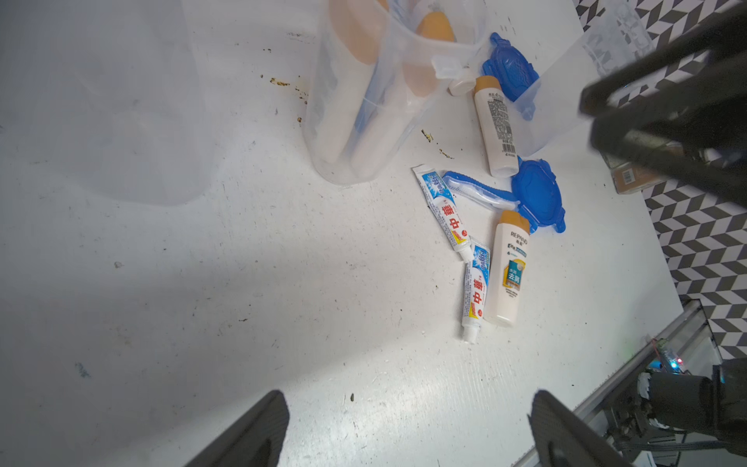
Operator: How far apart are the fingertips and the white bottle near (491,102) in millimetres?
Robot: Close to 343mm.
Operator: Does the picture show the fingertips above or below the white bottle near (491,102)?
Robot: In the picture, the fingertips are below the white bottle near (491,102).
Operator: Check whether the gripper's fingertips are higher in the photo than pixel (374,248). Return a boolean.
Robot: False.
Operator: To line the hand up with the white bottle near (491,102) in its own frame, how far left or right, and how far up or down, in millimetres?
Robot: It's 118mm right and 95mm up.
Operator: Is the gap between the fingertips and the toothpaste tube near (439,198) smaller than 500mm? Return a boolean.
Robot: true
